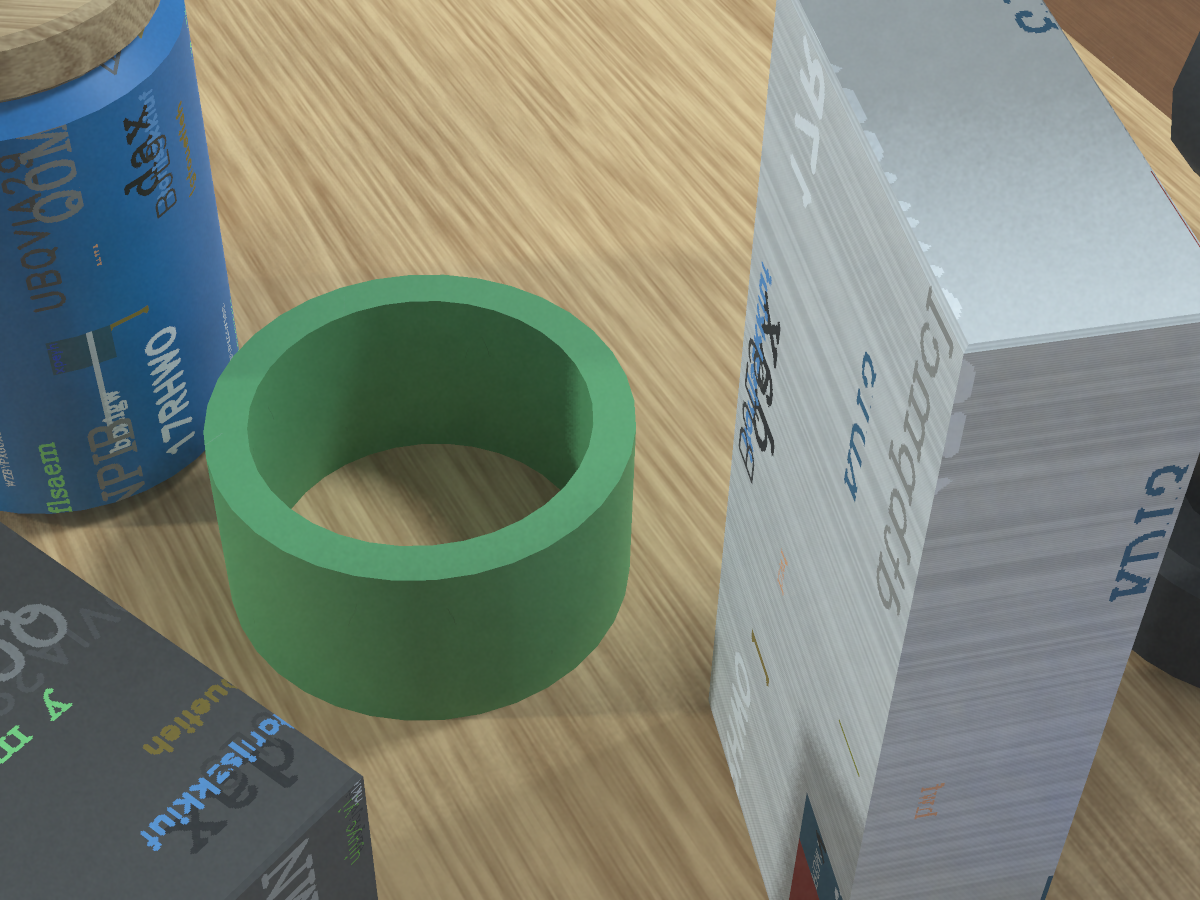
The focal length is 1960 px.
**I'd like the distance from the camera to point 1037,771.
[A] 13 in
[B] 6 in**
A

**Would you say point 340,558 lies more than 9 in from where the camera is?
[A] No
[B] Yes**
B

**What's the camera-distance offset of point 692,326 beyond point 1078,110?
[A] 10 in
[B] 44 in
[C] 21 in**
A

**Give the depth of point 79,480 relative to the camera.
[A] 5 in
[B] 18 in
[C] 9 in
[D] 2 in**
B

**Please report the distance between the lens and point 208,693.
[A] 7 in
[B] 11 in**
B

